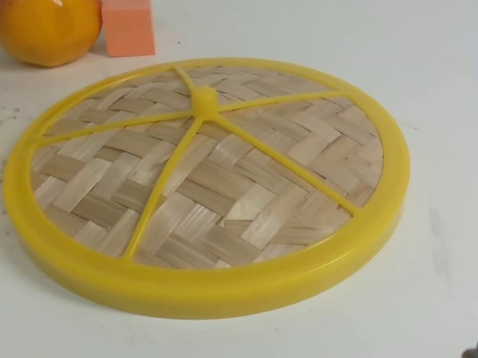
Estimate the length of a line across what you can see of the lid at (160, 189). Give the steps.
Real size ≈ 21.2 cm
Opposite edges: (5, 195), (406, 181)
Size in pixels = √((406 - 5)² + (195 - 181)²) = 401 px
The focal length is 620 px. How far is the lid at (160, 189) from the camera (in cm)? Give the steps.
Distance = focal length × real size / size in pixels = 620 × 21.2 / 401 = 32.8 cm
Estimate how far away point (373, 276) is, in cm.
30.2
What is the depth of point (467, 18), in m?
0.498
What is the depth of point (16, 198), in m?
0.327
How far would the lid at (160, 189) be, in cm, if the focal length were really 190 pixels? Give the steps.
Distance = focal length × real size / size in pixels = 190 × 21.2 / 401 = 10.0 cm
